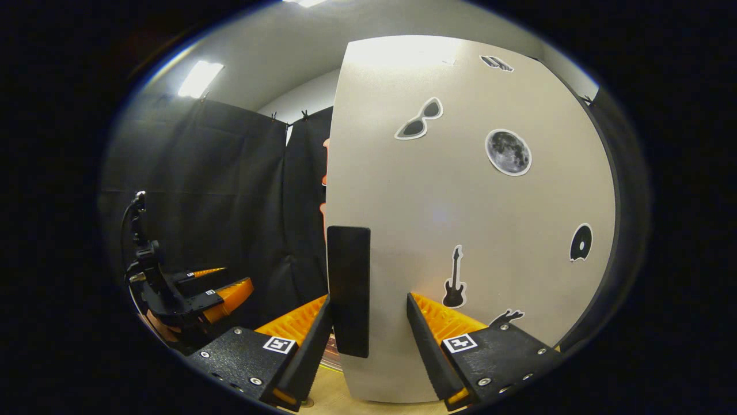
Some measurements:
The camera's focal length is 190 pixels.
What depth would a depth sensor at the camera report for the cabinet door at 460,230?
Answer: Around 13.4 centimeters
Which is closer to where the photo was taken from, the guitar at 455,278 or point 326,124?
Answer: The guitar at 455,278
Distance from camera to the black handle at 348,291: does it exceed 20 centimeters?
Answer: No
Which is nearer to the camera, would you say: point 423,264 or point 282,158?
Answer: Point 423,264
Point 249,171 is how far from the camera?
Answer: Around 89.8 centimeters
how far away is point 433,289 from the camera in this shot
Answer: Around 13.6 centimeters
